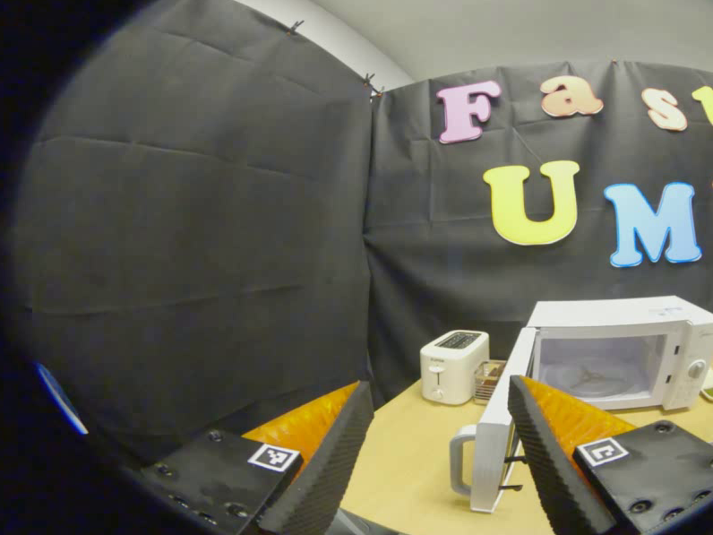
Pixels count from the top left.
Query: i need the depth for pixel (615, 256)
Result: It's about 25.2 inches away.
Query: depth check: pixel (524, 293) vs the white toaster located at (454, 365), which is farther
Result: Pixel (524, 293), by depth.
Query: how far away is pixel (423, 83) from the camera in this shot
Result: The depth is 43.7 inches.
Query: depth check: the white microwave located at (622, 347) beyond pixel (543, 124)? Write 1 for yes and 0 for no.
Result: 0
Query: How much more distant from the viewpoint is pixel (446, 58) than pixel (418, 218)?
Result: That's about 32.9 inches.
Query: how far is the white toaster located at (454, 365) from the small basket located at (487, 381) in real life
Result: That's roughly 4.4 inches.
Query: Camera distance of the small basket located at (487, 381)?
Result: Approximately 24.7 inches.
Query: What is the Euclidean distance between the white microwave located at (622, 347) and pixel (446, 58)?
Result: I get 112.5 inches.
